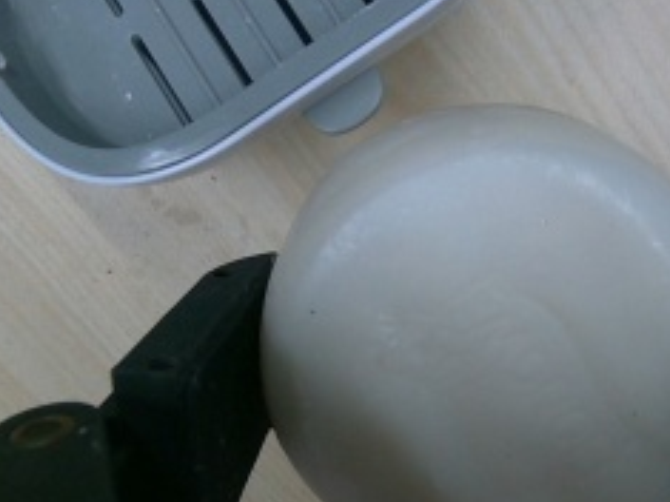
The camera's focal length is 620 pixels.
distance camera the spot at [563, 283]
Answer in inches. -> Around 2.7 inches
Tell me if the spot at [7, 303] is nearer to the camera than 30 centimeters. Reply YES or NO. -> YES
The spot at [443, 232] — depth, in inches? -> Around 2.8 inches
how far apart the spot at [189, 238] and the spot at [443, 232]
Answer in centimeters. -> Around 13.5 centimeters
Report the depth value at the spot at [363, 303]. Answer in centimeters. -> Around 7.5 centimeters
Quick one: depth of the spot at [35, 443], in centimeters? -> Around 6.7 centimeters
